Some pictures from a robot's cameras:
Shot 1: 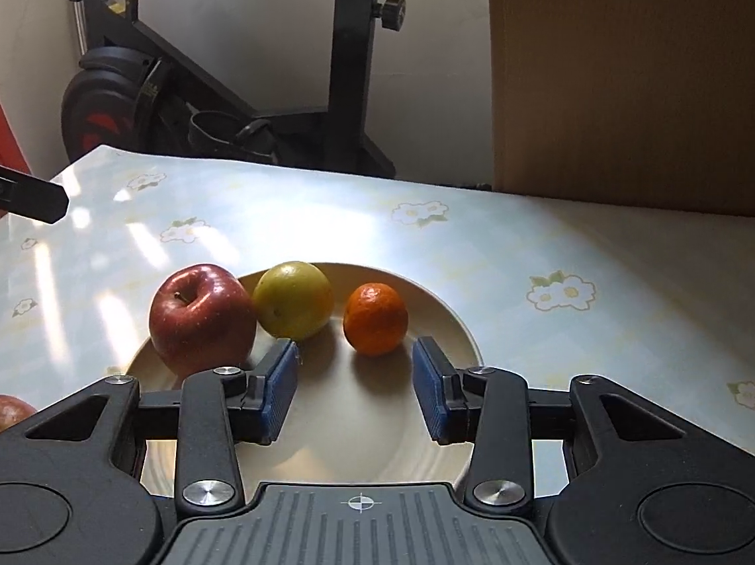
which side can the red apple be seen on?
Left
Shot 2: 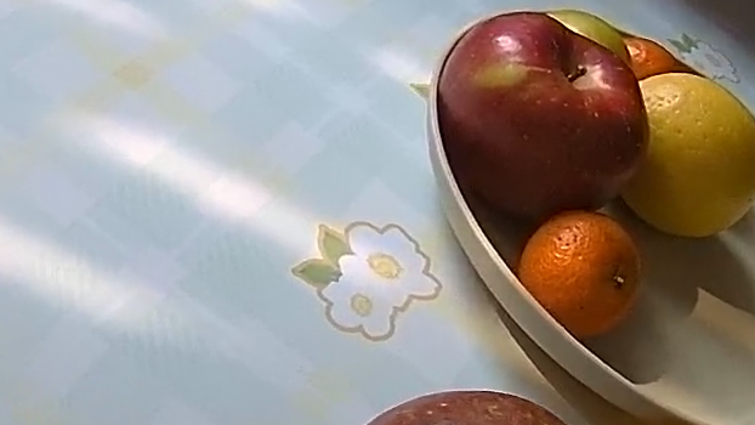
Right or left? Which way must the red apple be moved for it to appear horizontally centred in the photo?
Left
